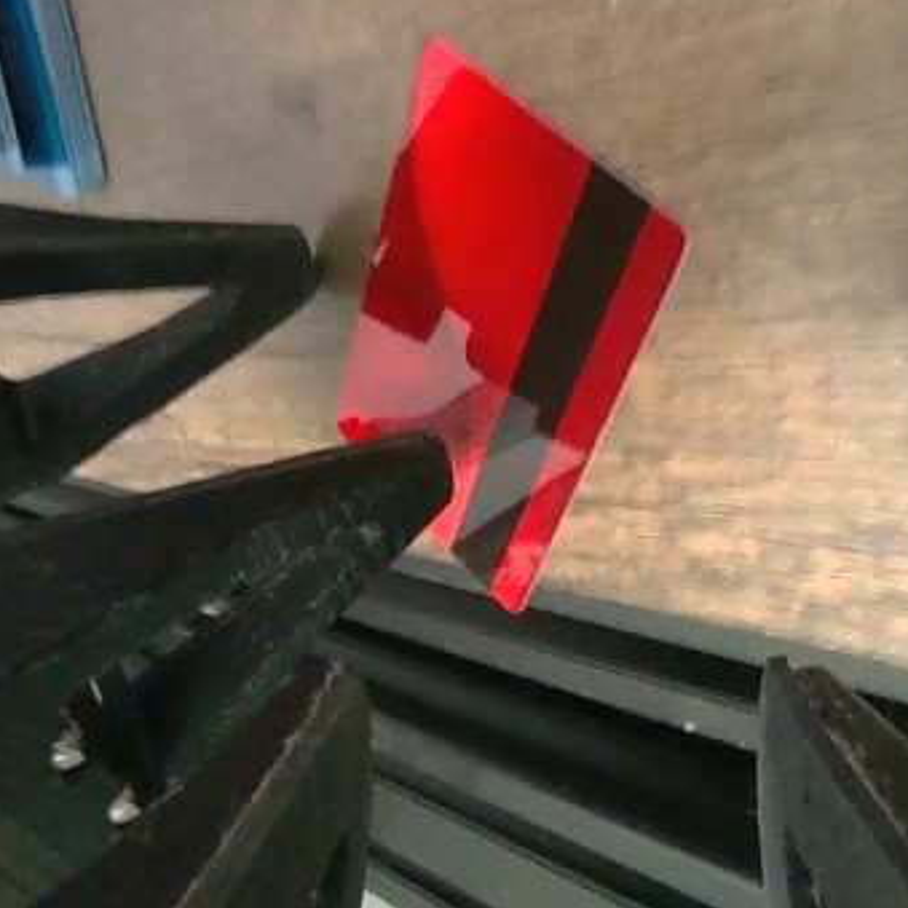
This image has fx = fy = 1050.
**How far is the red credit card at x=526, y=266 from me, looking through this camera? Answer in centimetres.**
The red credit card at x=526, y=266 sits about 15.7 centimeters away.

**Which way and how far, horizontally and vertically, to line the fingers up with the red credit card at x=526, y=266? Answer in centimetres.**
Correction is 0.6 centimeters left and 1.7 centimeters up.

